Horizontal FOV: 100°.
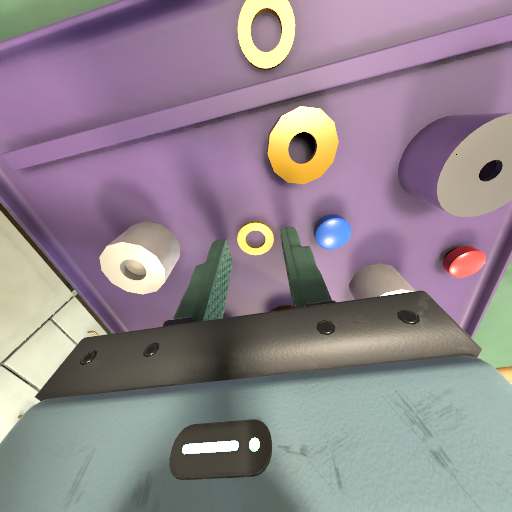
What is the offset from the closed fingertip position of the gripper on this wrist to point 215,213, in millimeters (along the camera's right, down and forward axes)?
(-29, -23, 1)

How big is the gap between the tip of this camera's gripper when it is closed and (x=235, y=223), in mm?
23

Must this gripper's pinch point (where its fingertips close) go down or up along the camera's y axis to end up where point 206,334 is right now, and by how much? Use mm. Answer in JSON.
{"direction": "down", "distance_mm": 31}

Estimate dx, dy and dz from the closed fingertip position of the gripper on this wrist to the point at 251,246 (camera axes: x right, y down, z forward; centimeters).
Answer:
(-0.3, 0.0, 1.2)

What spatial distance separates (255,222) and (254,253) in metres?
0.03

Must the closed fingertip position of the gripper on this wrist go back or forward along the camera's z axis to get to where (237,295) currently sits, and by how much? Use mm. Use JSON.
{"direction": "forward", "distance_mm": 42}

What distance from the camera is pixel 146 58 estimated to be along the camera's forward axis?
0.361ft

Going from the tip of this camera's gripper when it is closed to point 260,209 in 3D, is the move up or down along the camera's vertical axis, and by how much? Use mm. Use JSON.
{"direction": "up", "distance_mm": 25}

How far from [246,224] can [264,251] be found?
26mm

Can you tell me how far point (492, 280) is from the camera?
17.4 cm

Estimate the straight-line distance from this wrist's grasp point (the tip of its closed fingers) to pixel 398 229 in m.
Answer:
0.11

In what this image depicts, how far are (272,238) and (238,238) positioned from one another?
0.082 feet

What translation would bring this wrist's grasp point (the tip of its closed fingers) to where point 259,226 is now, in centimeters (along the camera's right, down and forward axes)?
(0.3, -1.4, 0.2)

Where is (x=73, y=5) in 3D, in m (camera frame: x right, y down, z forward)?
(-0.088, -0.120, 0.103)

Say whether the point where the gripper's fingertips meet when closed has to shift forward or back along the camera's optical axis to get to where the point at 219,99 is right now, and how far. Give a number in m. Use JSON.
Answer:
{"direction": "back", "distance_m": 0.039}

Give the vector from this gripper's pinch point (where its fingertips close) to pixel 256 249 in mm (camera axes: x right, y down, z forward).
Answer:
(1, 2, 12)

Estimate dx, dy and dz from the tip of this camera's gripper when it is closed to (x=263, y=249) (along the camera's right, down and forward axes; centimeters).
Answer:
(0.6, 0.2, 1.1)

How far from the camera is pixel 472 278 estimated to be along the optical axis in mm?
181

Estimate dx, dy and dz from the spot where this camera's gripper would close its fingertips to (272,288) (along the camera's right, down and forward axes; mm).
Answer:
(15, 36, 37)

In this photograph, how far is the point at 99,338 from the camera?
0.236 feet
